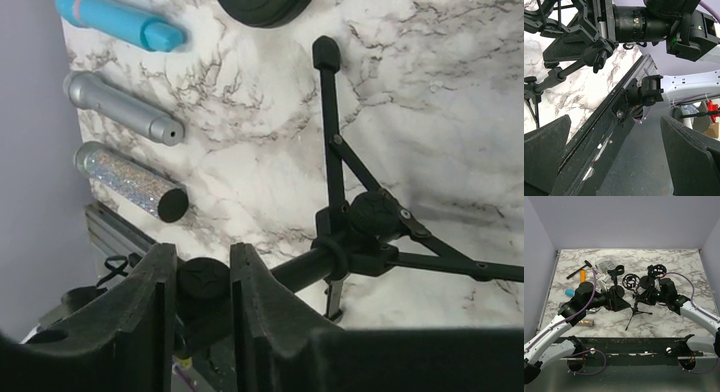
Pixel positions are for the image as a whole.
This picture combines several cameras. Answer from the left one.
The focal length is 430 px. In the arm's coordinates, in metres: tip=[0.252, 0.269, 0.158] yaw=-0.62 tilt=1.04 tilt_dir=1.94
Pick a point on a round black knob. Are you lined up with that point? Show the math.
Round black knob: pixel (201, 285)
Spot straight below the gripper: (378, 193)
Error right in the image ≈ 0.005 m, ignoring height (the point only appears left of the landing spot because of the viewpoint)
Error up in the image ≈ -0.009 m
Image right, in the arm's axes = (cos(yaw), sin(yaw)) = (cos(-0.62), sin(-0.62)) = (0.814, -0.581)
Image up, in the arm's axes = (-sin(yaw), cos(yaw)) = (0.581, 0.814)
Move = error right × image right + error up × image up = 0.005 × (0.814, -0.581) + (-0.009) × (0.581, 0.814) = (-0.001, -0.010) m
Goal = tip + move = (0.252, 0.269) + (-0.001, -0.010) = (0.251, 0.259) m
Length of the move = √((-0.001)² + (-0.010)²) = 0.010 m
Lined up (within 0.02 m)? 0.010 < 0.02, so yes
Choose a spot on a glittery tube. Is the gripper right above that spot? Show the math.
Glittery tube: pixel (134, 182)
Spot straight below the gripper: (378, 193)
Error right in the image ≈ -0.312 m
Error up in the image ≈ -0.086 m, ignoring height (the point only appears above the landing spot because of the viewpoint)
Image right, in the arm's axes = (cos(yaw), sin(yaw)) = (cos(-0.62), sin(-0.62)) = (0.814, -0.581)
Image up, in the arm's axes = (-sin(yaw), cos(yaw)) = (0.581, 0.814)
Move = error right × image right + error up × image up = -0.312 × (0.814, -0.581) + (-0.086) × (0.581, 0.814) = (-0.304, 0.111) m
Goal = tip + move = (0.252, 0.269) + (-0.304, 0.111) = (-0.052, 0.380) m
Length of the move = √((-0.304)² + 0.111²) = 0.324 m
Lined up (within 0.02 m)? 0.324 ≥ 0.02, so no
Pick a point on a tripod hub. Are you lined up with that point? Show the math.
Tripod hub: pixel (369, 221)
Spot straight below the gripper: (378, 193)
Error right in the image ≈ 0.002 m
Error up in the image ≈ -0.012 m
Image right, in the arm's axes = (cos(yaw), sin(yaw)) = (cos(-0.62), sin(-0.62)) = (0.814, -0.581)
Image up, in the arm's axes = (-sin(yaw), cos(yaw)) = (0.581, 0.814)
Move = error right × image right + error up × image up = 0.002 × (0.814, -0.581) + (-0.012) × (0.581, 0.814) = (-0.005, -0.011) m
Goal = tip + move = (0.252, 0.269) + (-0.005, -0.011) = (0.247, 0.258) m
Length of the move = √((-0.005)² + (-0.011)²) = 0.012 m
Lined up (within 0.02 m)? 0.012 < 0.02, so yes
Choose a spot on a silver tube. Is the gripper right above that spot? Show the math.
Silver tube: pixel (123, 109)
Spot straight below the gripper: (378, 193)
Error right in the image ≈ -0.327 m
Error up in the image ≈ -0.007 m, ignoring height (the point only appears above the landing spot because of the viewpoint)
Image right, in the arm's axes = (cos(yaw), sin(yaw)) = (cos(-0.62), sin(-0.62)) = (0.814, -0.581)
Image up, in the arm's axes = (-sin(yaw), cos(yaw)) = (0.581, 0.814)
Move = error right × image right + error up × image up = -0.327 × (0.814, -0.581) + (-0.007) × (0.581, 0.814) = (-0.270, 0.184) m
Goal = tip + move = (0.252, 0.269) + (-0.270, 0.184) = (-0.018, 0.453) m
Length of the move = √((-0.270)² + 0.184²) = 0.327 m
Lined up (within 0.02 m)? 0.327 ≥ 0.02, so no
